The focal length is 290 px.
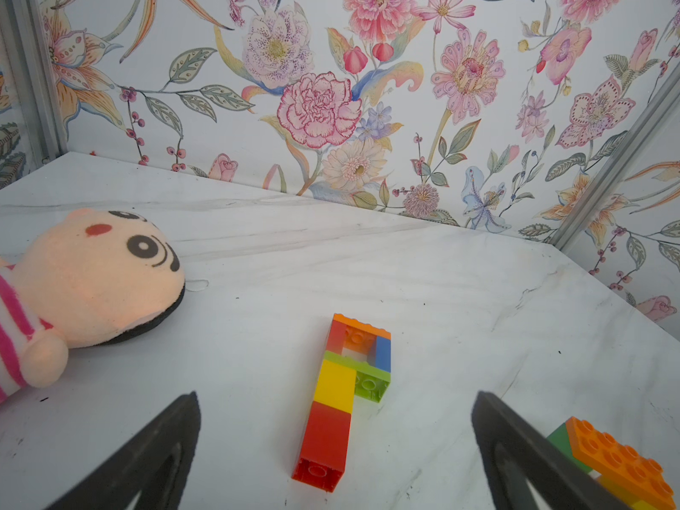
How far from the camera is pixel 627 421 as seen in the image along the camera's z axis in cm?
34.5

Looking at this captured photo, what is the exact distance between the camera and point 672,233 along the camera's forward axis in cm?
63.2

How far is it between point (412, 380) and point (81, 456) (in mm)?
268

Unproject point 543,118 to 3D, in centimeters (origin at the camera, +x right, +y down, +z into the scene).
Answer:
(46.1, -28.9, 64.3)

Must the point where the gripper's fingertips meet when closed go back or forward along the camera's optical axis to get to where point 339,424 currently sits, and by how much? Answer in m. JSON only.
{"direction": "forward", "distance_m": 0.116}

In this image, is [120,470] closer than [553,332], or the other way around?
[120,470]

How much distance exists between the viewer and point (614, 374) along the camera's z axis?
0.411m

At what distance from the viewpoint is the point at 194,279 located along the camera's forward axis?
32.8 centimetres

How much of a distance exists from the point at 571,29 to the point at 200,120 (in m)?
0.730

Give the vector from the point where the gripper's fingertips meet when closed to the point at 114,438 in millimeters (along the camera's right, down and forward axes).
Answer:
(-152, 68, 99)

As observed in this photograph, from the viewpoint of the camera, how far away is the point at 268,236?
44.2cm

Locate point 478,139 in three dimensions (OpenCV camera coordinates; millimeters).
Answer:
(310, -244, 638)

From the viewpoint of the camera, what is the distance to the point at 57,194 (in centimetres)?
37.3

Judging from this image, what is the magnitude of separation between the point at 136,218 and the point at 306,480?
23.7cm

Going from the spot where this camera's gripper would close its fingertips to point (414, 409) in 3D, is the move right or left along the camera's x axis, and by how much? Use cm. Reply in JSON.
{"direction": "right", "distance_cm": 7.2}

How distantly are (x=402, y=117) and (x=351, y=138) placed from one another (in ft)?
0.367

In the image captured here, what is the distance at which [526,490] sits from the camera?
0.082 metres

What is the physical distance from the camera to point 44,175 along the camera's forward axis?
0.397 m

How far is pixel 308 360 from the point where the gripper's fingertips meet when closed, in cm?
19.8

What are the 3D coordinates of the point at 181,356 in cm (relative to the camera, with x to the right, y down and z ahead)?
(-14.0, 8.4, 25.3)

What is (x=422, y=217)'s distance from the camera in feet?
2.397

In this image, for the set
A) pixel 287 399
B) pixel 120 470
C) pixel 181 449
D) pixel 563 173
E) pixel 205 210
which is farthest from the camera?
pixel 563 173

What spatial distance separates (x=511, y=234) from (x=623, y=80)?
1.265ft

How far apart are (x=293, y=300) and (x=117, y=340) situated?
17.0cm

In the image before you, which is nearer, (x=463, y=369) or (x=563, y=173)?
(x=463, y=369)

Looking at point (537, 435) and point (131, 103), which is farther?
point (131, 103)

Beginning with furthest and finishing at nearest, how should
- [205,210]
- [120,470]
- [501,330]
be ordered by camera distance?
[205,210] > [501,330] > [120,470]
